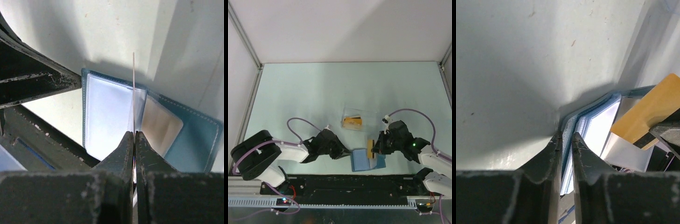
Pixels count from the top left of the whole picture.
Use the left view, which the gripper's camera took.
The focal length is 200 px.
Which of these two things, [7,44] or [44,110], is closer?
[7,44]

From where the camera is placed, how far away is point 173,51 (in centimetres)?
15.4

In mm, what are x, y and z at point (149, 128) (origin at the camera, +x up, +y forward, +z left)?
(-15, 183, -35)

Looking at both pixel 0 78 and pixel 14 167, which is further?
pixel 14 167

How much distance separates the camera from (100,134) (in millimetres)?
223

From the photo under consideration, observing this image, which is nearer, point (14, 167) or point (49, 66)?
point (49, 66)

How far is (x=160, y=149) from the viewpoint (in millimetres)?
182

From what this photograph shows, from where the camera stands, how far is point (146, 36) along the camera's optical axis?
166 millimetres

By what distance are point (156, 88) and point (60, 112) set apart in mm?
157

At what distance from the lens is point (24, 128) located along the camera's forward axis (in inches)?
14.28

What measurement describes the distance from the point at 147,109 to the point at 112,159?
95mm

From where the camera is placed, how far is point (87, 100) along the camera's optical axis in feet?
0.735

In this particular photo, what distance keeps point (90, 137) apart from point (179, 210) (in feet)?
0.688

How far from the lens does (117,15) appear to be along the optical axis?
0.179 meters

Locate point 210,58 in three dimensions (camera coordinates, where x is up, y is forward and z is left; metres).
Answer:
(0.038, 0.137, -0.071)

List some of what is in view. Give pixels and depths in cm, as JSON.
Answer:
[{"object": "card", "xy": [133, 88], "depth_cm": 18.0}]

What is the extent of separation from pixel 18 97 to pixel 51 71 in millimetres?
40

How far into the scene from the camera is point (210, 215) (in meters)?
0.028
